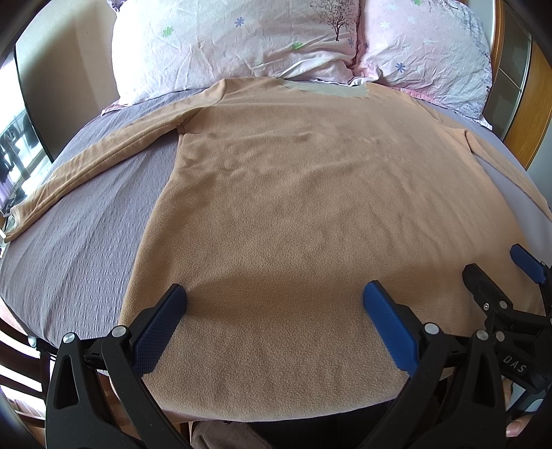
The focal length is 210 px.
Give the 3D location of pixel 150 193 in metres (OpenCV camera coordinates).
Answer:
(-0.111, -0.029, 0.166)

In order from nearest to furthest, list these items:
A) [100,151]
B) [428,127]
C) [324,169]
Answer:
[324,169] < [100,151] < [428,127]

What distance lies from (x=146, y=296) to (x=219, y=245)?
0.186ft

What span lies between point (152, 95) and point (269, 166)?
1.209 feet

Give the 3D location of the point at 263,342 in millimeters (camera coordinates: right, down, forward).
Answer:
(-6, 59, 97)

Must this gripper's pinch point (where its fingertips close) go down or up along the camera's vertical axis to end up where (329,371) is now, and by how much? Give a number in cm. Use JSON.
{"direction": "down", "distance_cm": 3.9}

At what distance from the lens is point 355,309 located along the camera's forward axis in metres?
0.106

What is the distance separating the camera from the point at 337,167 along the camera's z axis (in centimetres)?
17.4

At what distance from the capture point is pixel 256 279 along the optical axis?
0.117 metres

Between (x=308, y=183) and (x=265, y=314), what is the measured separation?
0.102 metres

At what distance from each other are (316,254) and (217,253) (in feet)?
0.198

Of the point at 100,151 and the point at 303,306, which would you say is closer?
the point at 303,306

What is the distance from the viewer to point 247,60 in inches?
11.73

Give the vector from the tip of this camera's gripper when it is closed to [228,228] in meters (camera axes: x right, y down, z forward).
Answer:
(-0.030, -0.033, 0.007)

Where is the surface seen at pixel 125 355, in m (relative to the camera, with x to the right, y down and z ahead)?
(-0.051, 0.044, 0.048)

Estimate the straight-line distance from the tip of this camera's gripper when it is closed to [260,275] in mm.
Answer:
15

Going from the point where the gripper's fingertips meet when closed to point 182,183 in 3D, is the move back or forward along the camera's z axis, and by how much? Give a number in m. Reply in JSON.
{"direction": "forward", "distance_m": 0.023}

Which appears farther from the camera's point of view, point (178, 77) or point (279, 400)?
point (178, 77)

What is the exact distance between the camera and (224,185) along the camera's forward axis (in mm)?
160

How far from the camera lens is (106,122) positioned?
301 millimetres

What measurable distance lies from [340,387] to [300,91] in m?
0.373

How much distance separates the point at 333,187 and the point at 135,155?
222mm

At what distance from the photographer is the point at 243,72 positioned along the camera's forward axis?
31.6 cm

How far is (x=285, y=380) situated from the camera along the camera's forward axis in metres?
0.085

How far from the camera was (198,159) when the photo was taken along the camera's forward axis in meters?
0.181

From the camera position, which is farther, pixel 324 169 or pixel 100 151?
pixel 100 151

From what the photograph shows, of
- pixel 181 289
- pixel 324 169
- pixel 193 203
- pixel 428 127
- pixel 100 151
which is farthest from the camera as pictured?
pixel 428 127
